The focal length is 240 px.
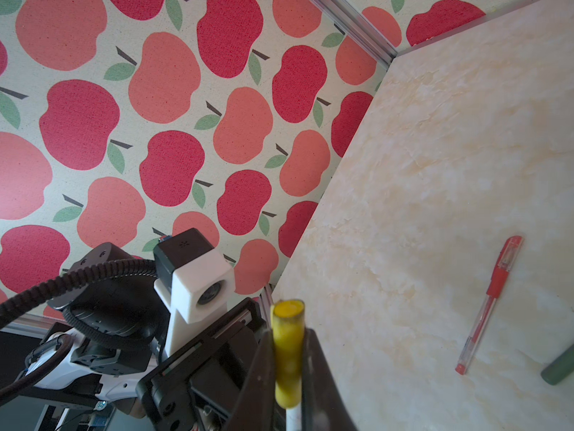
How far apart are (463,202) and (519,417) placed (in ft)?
0.714

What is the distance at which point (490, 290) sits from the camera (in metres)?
0.267

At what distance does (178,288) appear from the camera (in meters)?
0.125

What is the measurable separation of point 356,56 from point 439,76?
0.921ft

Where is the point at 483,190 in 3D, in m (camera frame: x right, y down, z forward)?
(0.256, -0.030, 0.315)

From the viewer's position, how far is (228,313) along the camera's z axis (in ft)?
0.622

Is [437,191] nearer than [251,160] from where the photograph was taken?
Yes

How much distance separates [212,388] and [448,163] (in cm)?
41.0

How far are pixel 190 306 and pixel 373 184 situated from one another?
461 mm

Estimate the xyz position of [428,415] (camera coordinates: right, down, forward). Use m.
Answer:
(0.159, 0.209, 0.277)

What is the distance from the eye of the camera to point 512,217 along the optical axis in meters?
0.277

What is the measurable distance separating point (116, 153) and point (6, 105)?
202 millimetres

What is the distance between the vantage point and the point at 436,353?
0.960 ft

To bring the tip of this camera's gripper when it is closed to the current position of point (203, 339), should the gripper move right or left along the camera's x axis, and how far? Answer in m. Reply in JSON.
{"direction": "left", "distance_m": 0.058}

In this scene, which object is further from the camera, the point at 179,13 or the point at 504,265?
the point at 179,13

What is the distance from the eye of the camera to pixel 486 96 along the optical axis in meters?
0.359

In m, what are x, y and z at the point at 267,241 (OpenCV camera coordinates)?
(-0.059, 0.073, 0.744)

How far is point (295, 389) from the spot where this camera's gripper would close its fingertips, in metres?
0.014

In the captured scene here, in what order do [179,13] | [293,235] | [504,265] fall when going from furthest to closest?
1. [293,235]
2. [179,13]
3. [504,265]

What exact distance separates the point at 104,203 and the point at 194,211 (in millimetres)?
207

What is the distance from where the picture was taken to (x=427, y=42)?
546mm

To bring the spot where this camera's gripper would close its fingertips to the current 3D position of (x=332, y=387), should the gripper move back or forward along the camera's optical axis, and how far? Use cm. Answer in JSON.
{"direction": "back", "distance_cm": 2.7}

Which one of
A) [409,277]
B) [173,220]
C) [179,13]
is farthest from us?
[173,220]

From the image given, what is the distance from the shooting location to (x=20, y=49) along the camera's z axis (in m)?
0.463

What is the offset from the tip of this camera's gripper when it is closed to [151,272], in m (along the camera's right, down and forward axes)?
(-0.085, -0.014, 0.055)

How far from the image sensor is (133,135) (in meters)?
0.564

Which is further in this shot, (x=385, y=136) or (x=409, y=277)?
(x=385, y=136)
